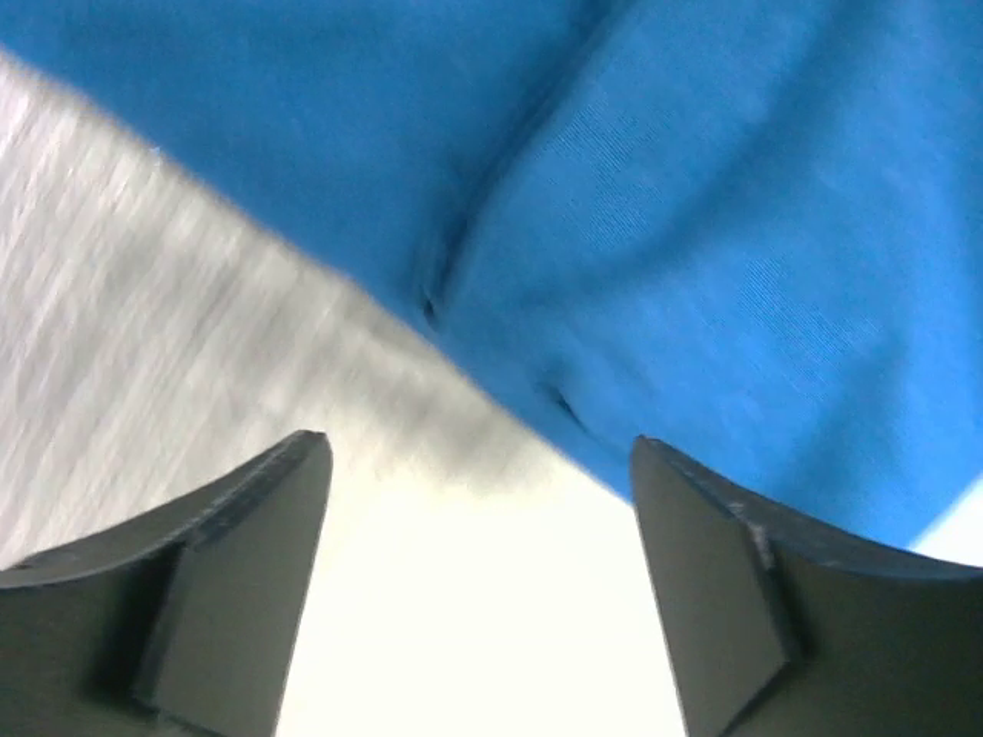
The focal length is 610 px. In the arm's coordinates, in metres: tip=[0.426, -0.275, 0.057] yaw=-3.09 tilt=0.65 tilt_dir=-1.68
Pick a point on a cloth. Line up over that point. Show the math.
Cloth: at (687, 223)
Going straight down, the gripper lands at: (465, 401)
Offset right in the image ≈ 0.056 m
Offset up in the image ≈ 0.053 m
Image right, in the arm's axes = (cos(yaw), sin(yaw)) = (cos(-3.09), sin(-3.09)) = (-0.999, -0.052)
Image up, in the arm's axes = (-sin(yaw), cos(yaw)) = (0.052, -0.999)
Move = offset right × image right + offset up × image up = 0.056 × (-0.999, -0.052) + 0.053 × (0.052, -0.999) = (-0.053, -0.056) m
Goal = tip + move = (0.426, -0.275) + (-0.053, -0.056) = (0.373, -0.331) m
Distance to move = √((-0.053)² + (-0.056)²) = 0.077 m
Lined up before the move (within 0.02 m)? 0.077 ≥ 0.02, so no
